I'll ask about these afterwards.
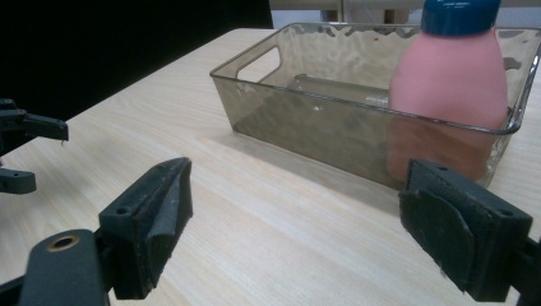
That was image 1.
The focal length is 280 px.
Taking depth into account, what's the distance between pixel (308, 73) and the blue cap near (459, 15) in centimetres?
around 26.0 cm
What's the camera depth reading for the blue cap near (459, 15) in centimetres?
around 14.9 cm
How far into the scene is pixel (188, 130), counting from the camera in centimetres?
around 36.5 cm
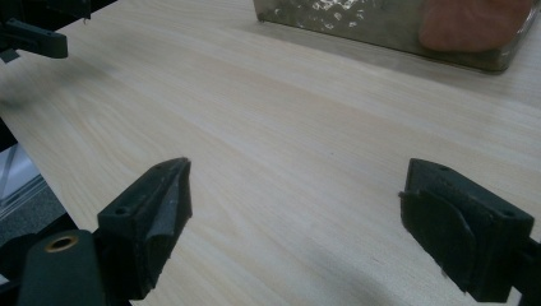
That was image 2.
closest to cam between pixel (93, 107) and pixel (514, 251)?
pixel (514, 251)
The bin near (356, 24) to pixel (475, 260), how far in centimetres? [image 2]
around 23.4 cm
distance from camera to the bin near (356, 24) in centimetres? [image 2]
around 25.1 cm
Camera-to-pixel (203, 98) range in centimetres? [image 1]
around 42.4 cm
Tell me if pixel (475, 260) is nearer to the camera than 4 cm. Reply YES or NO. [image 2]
NO
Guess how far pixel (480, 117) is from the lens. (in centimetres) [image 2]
around 18.6 cm
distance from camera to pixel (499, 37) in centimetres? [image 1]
around 24.3 cm
